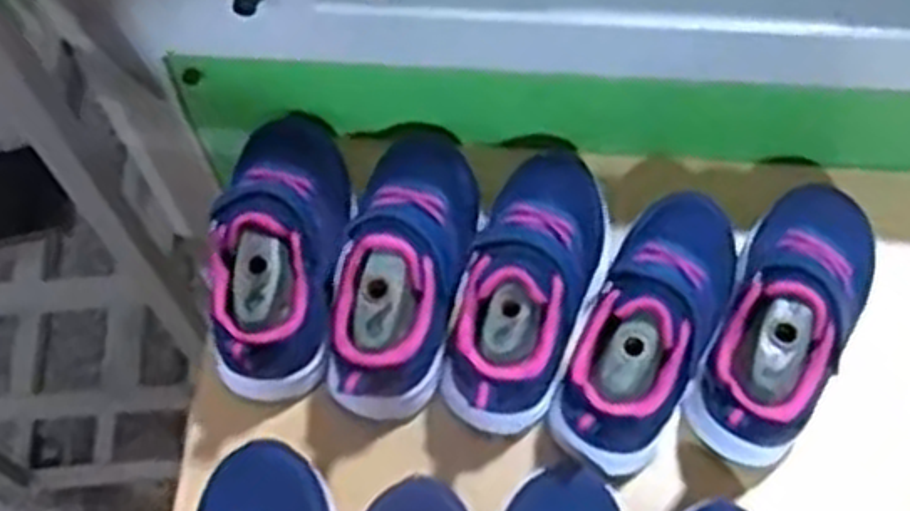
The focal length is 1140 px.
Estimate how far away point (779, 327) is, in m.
0.549
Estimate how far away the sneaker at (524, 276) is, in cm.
59.8
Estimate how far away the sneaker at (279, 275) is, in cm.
60.9
